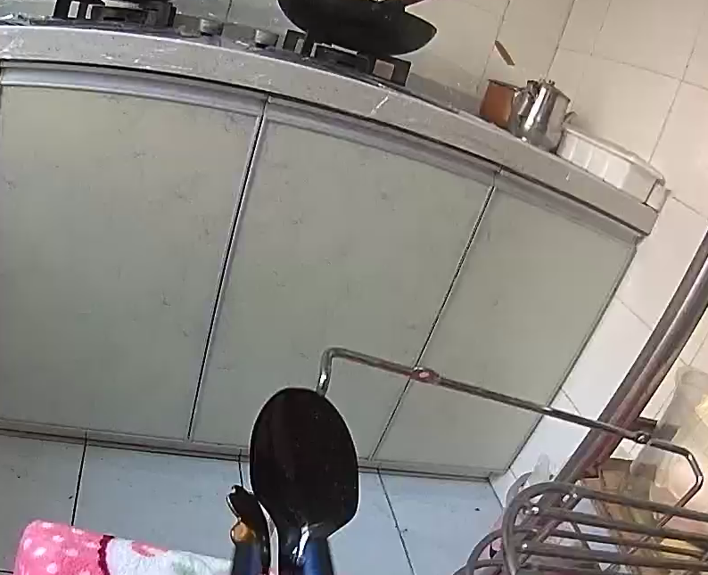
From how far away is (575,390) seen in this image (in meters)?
1.13

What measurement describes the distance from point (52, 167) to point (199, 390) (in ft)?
1.58

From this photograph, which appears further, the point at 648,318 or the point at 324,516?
the point at 648,318

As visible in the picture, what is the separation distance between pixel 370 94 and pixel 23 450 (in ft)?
2.95

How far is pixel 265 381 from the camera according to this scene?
991 millimetres

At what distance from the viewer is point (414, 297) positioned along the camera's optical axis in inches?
38.52

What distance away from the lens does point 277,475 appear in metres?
0.14

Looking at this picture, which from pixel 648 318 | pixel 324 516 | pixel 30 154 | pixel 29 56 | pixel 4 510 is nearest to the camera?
pixel 324 516

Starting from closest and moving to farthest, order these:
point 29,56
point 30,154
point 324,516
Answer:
point 324,516 < point 29,56 < point 30,154

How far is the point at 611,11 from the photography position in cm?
119.0

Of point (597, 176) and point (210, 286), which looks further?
point (597, 176)

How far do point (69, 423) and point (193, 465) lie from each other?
26.9 centimetres

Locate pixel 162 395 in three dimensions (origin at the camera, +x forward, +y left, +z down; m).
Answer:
(0.949, 0.349, 0.191)

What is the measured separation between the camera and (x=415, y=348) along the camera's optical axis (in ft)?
3.39

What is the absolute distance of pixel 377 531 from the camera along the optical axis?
1053 mm

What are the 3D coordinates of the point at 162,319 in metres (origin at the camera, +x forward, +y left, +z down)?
(0.877, 0.316, 0.046)

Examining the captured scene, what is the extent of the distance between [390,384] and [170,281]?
1.533 ft

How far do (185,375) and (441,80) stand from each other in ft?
3.21

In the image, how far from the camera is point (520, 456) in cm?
124.9

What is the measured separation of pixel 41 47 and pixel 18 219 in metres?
0.27

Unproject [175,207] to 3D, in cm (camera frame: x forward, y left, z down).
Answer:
(79.8, 26.3, -12.9)

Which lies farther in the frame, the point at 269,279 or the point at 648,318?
the point at 648,318

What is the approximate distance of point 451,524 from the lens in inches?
44.99
